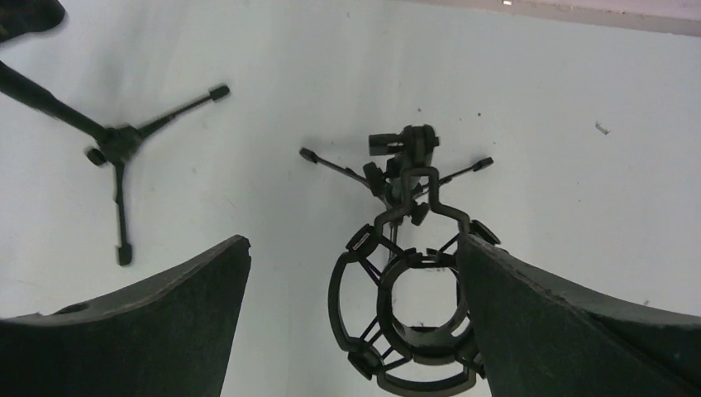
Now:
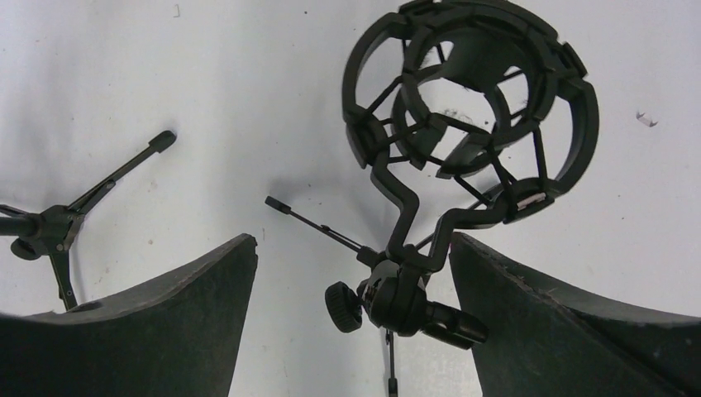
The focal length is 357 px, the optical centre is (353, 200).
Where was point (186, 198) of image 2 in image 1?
[231, 140]
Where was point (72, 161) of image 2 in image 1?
[140, 99]
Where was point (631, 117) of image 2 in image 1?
[592, 125]
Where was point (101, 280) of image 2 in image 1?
[146, 197]
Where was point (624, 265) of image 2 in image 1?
[578, 236]
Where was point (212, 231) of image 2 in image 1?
[248, 169]
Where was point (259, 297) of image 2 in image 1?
[279, 226]
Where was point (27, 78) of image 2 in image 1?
[115, 31]
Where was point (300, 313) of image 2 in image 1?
[312, 243]
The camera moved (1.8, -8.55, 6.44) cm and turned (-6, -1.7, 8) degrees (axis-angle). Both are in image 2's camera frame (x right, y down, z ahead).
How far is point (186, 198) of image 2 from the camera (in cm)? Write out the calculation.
In image 1: (231, 140)
Lens distortion: small
Without the rotation = (231, 140) rotated by (6, 1.7, -8) degrees = (230, 119)
Parallax in y = 119 - 198 = -79 px
Pixels from centre = 119 - 200 = -81 px
Depth = (focal length * move down - pixels from centre * move ahead) / parallax = (357 * (-8.55) - (-81) * 6.44) / (-79) = (-3052.35 - (-521.64)) / (-79) = -2530.71 / (-79) = 32.0 cm
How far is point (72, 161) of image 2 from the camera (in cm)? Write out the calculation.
In image 1: (140, 99)
Lens distortion: small
Without the rotation = (140, 99) rotated by (6, 1.7, -8) degrees = (133, 90)
Parallax in y = 90 - 161 = -71 px
Pixels from centre = 90 - 200 = -110 px
Depth = (focal length * move down - pixels from centre * move ahead) / parallax = (357 * (-8.55) - (-110) * 6.44) / (-71) = (-3052.35 - (-708.4)) / (-71) = -2343.95 / (-71) = 33.0 cm
